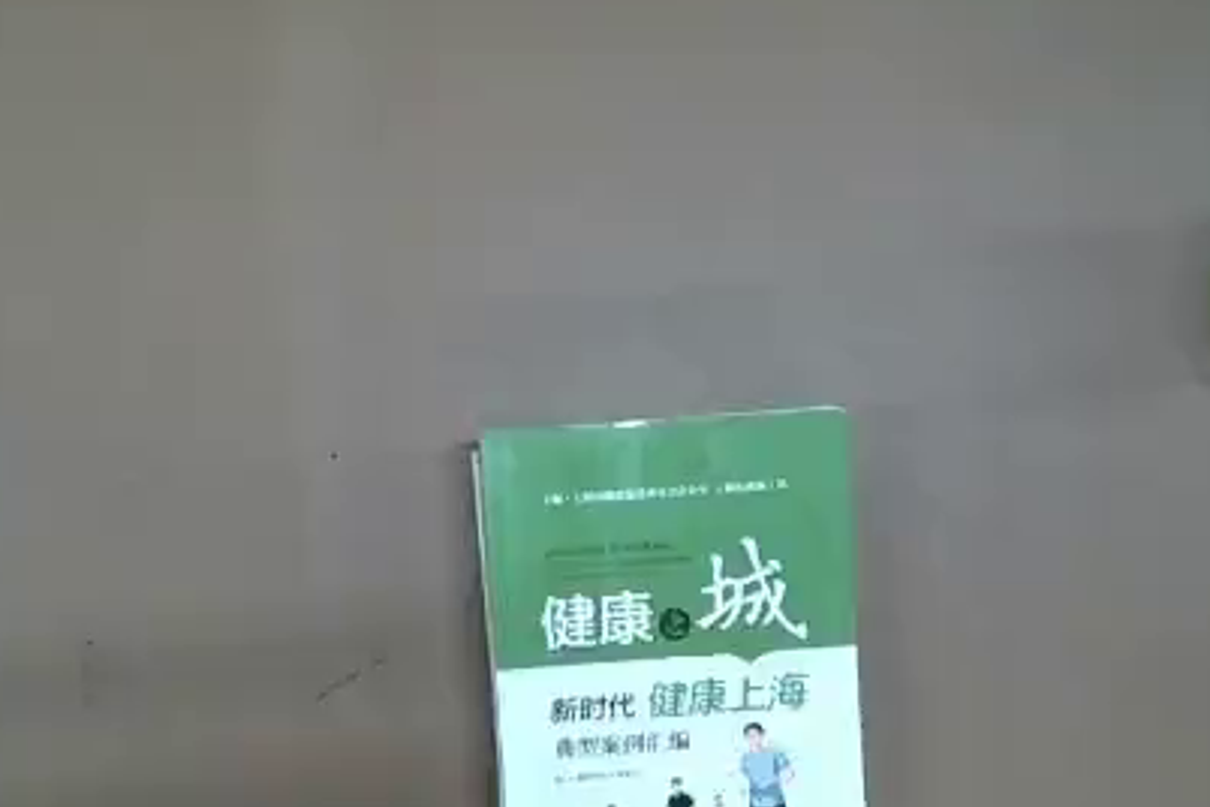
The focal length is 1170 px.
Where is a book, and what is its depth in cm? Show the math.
Position in the image: (663, 558)
Opposite edges: (496, 681), (856, 659)
Apparent size = sqrt((856 - 496)**2 + (681 - 659)**2) = 361 px
Actual size ~ 17.2 cm
Depth = focal length * actual size / apparent size = 1170 * 17.2 / 361 = 55.7 cm
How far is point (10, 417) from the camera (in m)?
0.582
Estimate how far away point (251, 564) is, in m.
0.588
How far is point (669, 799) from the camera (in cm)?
55.6
